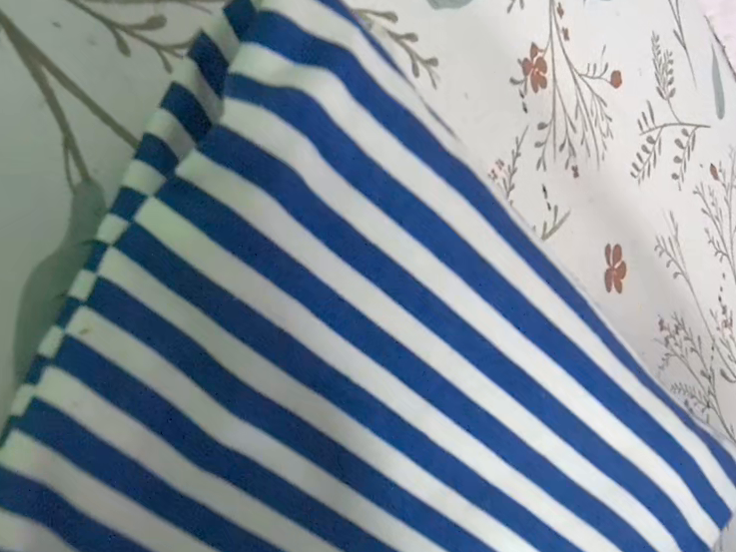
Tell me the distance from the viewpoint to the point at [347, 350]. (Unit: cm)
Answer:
Close to 12.0 centimetres.
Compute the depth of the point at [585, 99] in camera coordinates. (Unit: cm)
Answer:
23.7 centimetres.
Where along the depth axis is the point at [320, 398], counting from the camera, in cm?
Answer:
I'd say 11.7 centimetres.
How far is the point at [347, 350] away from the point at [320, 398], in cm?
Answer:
That's roughly 0.9 centimetres.
